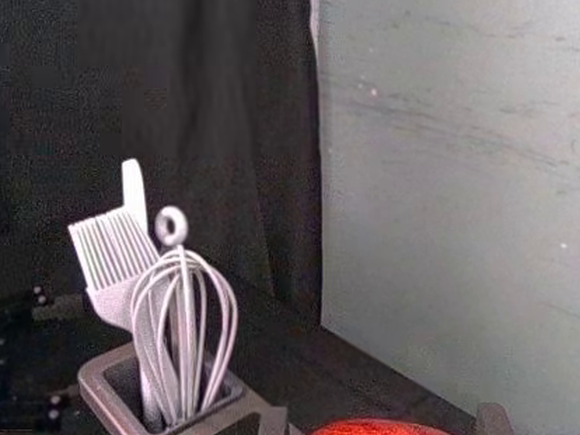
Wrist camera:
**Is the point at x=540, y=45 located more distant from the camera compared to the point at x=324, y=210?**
No

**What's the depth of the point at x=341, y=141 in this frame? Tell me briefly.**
I'd estimate 89.6 cm.

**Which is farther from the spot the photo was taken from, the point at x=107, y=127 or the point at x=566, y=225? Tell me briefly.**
The point at x=107, y=127 lies farther out.

